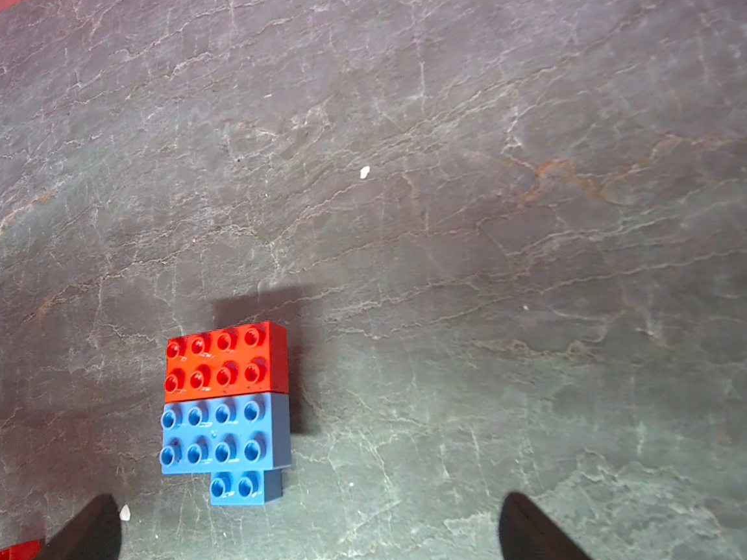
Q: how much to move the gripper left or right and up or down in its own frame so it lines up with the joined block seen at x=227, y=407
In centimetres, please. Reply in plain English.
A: In the tool frame, pointing the fingers straight at the joined block seen at x=227, y=407 calls for a shift of 4 cm to the left and 6 cm down.
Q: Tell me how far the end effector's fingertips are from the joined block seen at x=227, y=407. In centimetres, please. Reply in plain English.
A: Distance from the claw tips to the joined block seen at x=227, y=407 is estimated at 12 cm.
